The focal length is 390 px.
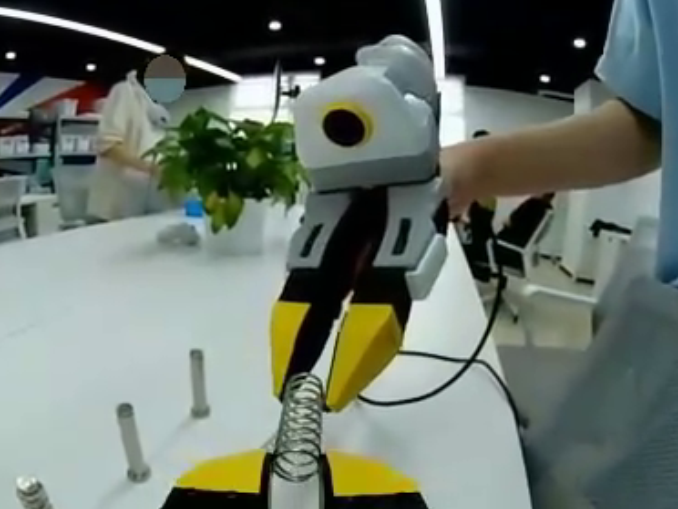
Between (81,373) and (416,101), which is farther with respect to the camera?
(81,373)

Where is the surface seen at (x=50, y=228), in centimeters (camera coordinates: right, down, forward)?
(-231.0, -24.1, 246.8)

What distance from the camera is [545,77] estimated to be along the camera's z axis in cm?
436.6

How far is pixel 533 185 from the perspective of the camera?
11.23 inches

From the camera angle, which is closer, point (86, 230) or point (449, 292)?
point (449, 292)

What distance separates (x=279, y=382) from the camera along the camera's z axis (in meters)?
0.16

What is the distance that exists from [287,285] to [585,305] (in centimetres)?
127.7

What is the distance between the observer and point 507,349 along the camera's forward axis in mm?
1077

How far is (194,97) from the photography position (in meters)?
5.71

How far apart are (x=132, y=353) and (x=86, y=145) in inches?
220.45

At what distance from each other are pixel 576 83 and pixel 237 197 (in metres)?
5.18

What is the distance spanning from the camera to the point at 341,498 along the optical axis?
0.250ft

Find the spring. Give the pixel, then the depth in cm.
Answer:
[303, 427], 12.5 cm

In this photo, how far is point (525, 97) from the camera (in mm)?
4746

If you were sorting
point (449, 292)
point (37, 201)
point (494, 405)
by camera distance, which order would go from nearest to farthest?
point (494, 405) < point (449, 292) < point (37, 201)

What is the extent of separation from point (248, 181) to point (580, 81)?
5107 millimetres

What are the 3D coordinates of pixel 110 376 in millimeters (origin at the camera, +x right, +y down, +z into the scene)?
(-219, 117, 311)

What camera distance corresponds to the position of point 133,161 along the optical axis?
1.32m
